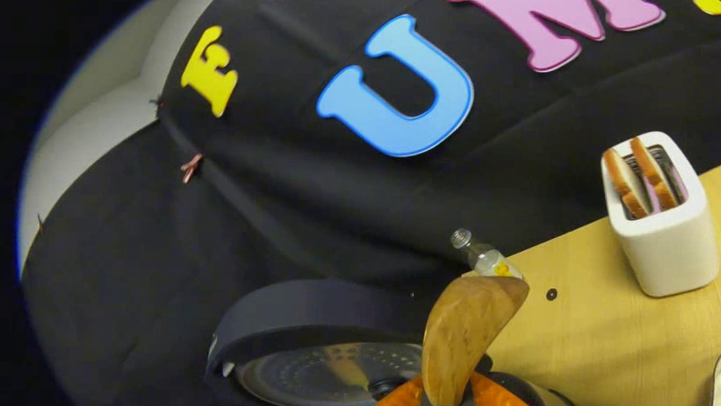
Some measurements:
1. What depth does the camera see the point at (x=439, y=265) at (millimetres)? Just the number.
861
2. what is the distance from camera to the point at (x=454, y=63) minus the distance to the point at (x=616, y=369)
Measure in millimetres. Just the number.
290
3. Tell me the distance from the viewpoint to the point at (x=244, y=288). Measure in millimetres. Just the number.
950
4. how far away is the point at (x=491, y=104) from the point at (x=439, y=265)
Measure in millimetres. Just the number.
580
5. Depth to the point at (x=491, y=104), please. Measure in millimetres. Just the number.
501
